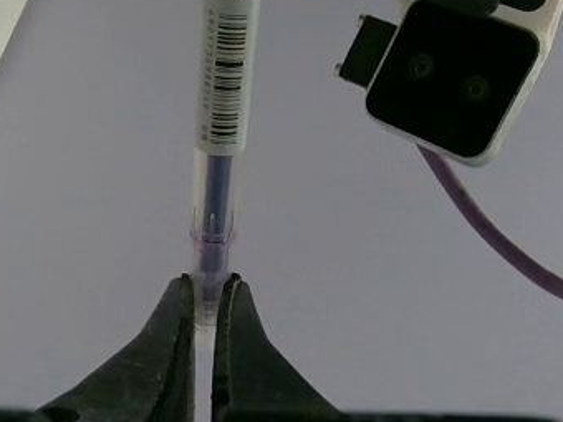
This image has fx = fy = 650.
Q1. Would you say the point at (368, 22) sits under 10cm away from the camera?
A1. no

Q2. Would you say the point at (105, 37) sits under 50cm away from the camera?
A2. no

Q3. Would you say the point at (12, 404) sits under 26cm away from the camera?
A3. no

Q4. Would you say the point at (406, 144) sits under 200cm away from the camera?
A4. yes

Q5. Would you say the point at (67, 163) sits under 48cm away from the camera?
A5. no

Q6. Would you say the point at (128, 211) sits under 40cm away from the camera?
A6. no

